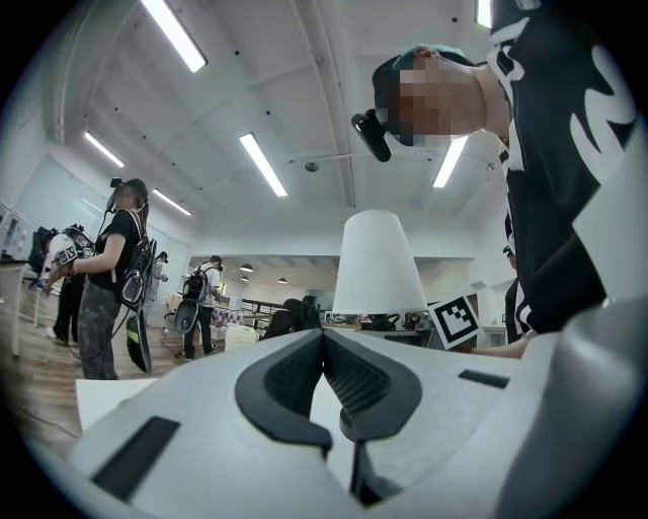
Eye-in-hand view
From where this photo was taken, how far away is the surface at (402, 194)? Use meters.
2.84 m
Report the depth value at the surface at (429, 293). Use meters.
4.18 m
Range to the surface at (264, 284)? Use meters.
5.75 m
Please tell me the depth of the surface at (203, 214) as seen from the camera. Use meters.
4.32 m
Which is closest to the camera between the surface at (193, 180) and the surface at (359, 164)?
the surface at (359, 164)
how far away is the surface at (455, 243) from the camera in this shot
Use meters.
2.58 m
